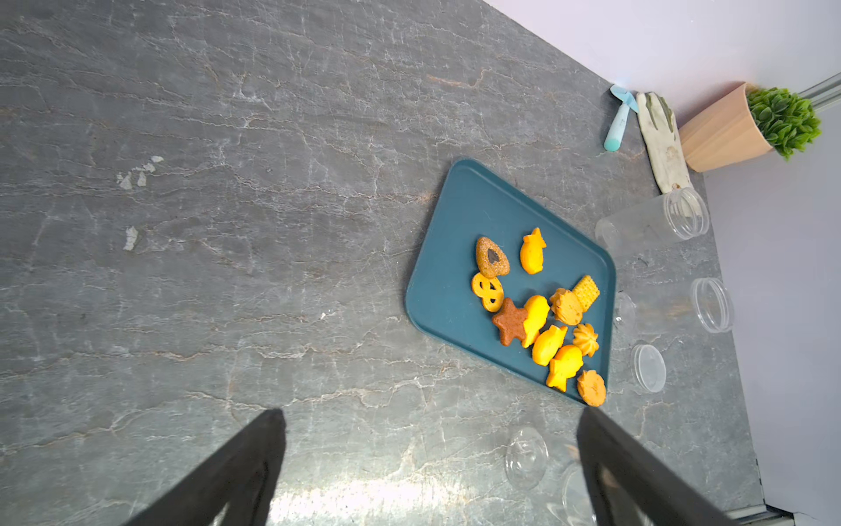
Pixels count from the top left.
To be level with the tray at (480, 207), the gripper must still advance thirty-one centimetres.
To line the gripper up with the tray, it needs to move seven centimetres right.
